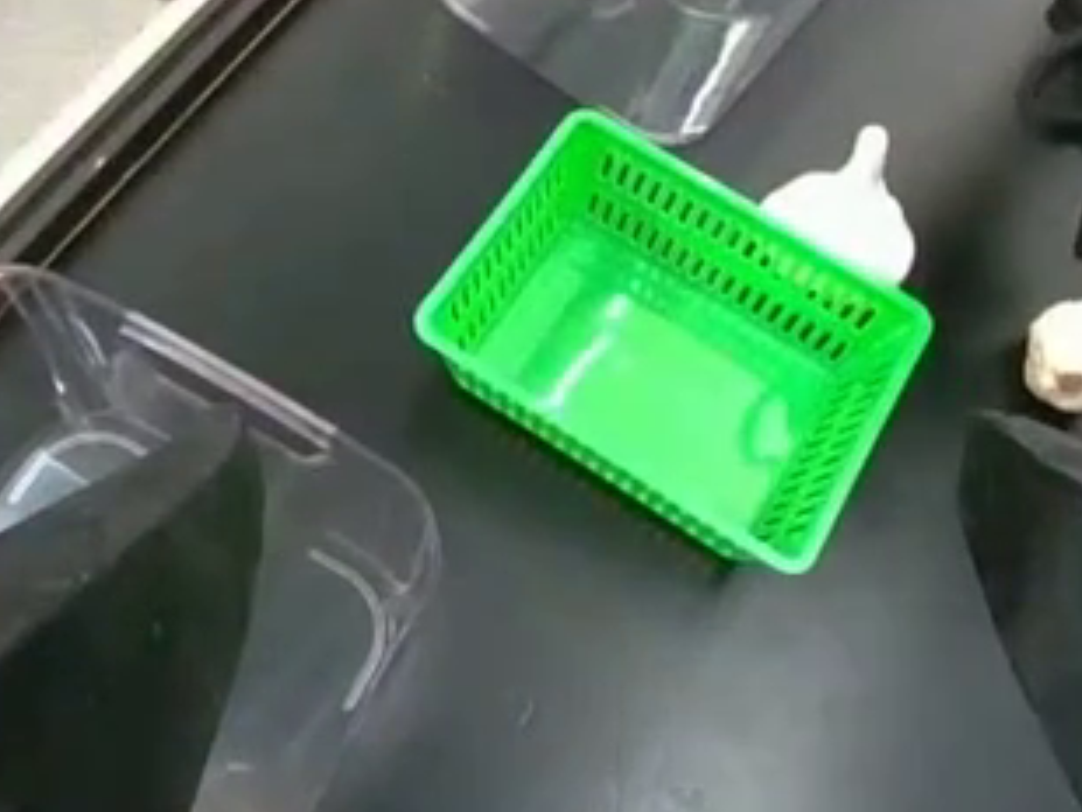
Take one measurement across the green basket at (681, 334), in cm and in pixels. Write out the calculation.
True size ≈ 11.5 cm
Edge pixels: (595, 470), (751, 205)
Apparent size = √((751 − 595)² + (470 − 205)²) = 308 px
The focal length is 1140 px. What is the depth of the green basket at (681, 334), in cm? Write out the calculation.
Distance from the camera = focal length × true size / apparent size = 1140 × 11.5 / 308 = 42.6 cm
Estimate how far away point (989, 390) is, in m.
0.454
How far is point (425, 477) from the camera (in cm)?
42.0
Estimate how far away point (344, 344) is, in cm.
44.0
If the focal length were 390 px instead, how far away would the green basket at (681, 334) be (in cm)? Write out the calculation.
Distance from the camera = focal length × true size / apparent size = 390 × 11.5 / 308 = 14.6 cm
